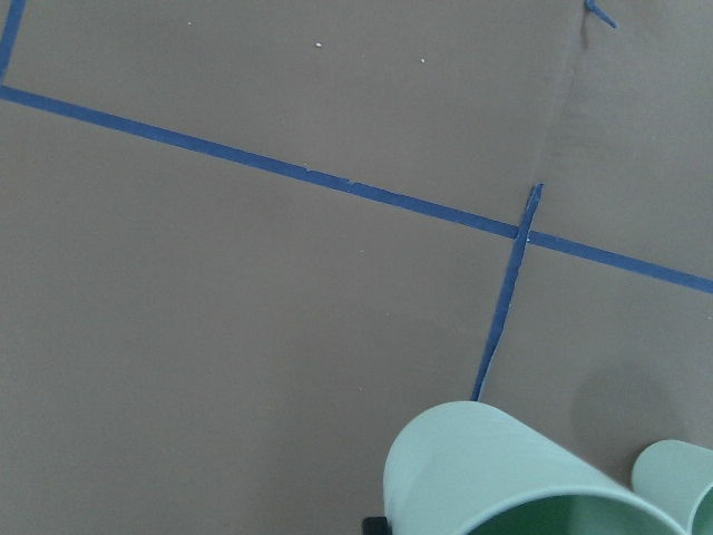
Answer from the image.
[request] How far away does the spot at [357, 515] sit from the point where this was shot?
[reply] 382 millimeters
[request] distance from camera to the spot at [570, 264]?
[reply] 387 millimeters
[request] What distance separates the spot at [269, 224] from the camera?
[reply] 379 millimeters
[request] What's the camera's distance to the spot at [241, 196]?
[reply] 379 millimeters
